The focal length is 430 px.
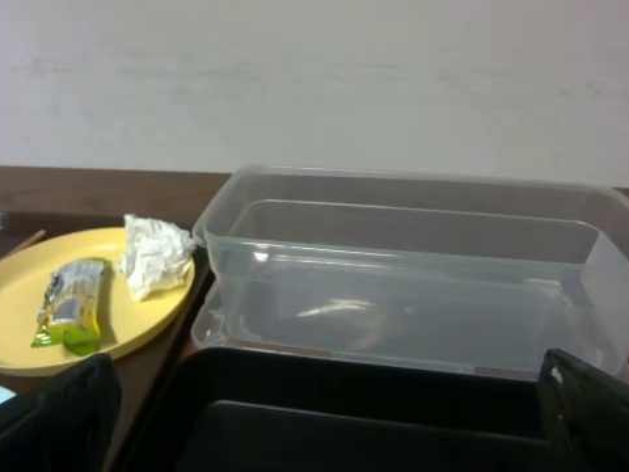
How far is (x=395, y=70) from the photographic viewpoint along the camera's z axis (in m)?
0.532

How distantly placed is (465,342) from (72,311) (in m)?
0.286

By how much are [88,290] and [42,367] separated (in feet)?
0.244

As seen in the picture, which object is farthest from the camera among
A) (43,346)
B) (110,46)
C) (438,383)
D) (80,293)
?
(110,46)

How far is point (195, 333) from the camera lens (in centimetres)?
32.9

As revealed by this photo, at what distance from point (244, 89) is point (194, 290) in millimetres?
301

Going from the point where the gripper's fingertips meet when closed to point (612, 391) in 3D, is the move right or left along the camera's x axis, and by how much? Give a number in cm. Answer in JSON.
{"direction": "right", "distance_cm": 4.8}

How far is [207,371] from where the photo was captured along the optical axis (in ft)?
0.893

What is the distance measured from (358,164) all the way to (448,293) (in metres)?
0.351

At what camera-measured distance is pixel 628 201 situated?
316 mm

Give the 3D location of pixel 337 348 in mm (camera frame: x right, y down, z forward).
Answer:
(17, 83, 315)

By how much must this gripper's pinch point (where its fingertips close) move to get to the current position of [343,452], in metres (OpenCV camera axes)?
(0.017, 0.095, 0.157)

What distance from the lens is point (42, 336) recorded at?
0.296 m

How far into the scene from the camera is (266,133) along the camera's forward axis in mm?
585

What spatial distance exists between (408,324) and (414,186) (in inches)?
5.09

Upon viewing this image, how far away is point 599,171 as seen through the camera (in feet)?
1.902

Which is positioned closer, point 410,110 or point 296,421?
point 296,421

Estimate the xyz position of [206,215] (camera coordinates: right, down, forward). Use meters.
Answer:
(-0.074, -0.014, 0.294)

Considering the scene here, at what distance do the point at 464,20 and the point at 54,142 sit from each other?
1.905 ft

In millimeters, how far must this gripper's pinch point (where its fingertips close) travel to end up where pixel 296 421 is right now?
194

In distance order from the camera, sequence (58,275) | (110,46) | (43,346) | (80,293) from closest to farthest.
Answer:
(43,346) < (80,293) < (58,275) < (110,46)

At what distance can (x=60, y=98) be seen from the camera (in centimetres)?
58.2

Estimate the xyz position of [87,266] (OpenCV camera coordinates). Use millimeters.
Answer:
(-202, 27, 379)

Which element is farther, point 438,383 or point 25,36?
point 25,36

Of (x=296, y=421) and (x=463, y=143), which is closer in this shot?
(x=296, y=421)

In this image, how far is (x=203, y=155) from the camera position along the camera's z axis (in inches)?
23.98

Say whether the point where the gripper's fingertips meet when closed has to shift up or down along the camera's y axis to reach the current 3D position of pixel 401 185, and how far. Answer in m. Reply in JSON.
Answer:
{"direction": "up", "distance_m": 0.078}
